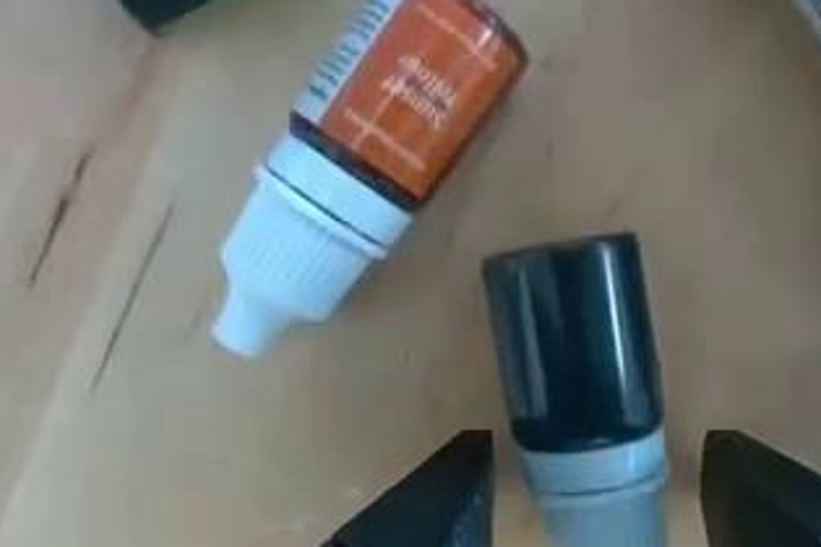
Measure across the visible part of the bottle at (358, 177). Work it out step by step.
Real size ≈ 1.6 cm
Opposite edges: (290, 128), (410, 215)
Apparent size = √((410 − 290)² + (215 − 128)²) = 148 px
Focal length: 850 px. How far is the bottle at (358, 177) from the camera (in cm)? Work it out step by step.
Distance = focal length × real size ÷ apparent size = 850 × 1.6 ÷ 148 = 9.2 cm
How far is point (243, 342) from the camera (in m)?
0.099
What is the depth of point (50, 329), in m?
0.108
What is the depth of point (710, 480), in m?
0.101
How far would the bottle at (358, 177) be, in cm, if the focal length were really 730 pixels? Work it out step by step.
Distance = focal length × real size ÷ apparent size = 730 × 1.6 ÷ 148 = 7.9 cm
